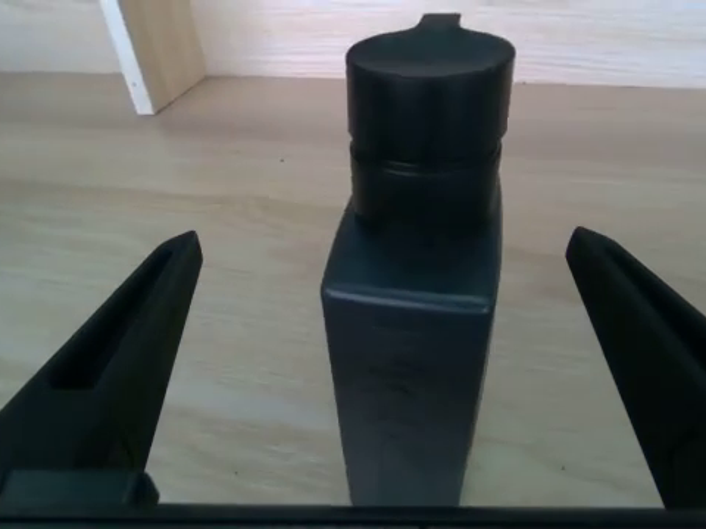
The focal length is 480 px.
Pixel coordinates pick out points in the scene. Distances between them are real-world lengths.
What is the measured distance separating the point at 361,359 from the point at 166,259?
4.9 cm

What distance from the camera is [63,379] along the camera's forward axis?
0.253ft

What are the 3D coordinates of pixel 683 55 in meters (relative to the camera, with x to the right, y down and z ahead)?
(0.268, -0.170, 0.385)

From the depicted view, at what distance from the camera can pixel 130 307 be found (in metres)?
0.094

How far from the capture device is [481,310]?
0.283 ft

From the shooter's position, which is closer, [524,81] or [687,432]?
[687,432]

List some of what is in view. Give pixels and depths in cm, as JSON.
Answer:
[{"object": "bottle", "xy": [421, 307], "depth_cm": 8.9}]

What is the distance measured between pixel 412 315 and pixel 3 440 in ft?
0.216

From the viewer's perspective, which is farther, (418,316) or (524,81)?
(524,81)

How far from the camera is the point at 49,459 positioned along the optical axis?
0.206 ft

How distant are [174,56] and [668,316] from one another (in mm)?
460

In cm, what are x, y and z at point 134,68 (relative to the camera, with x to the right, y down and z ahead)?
(-18.4, -16.6, 40.2)

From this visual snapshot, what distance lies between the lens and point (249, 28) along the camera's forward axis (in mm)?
448

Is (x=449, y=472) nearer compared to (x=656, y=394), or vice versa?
(x=656, y=394)

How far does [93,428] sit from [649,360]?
95mm

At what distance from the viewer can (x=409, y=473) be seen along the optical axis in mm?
125

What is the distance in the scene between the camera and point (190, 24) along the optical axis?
0.451 metres

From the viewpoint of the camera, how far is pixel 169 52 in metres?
0.433
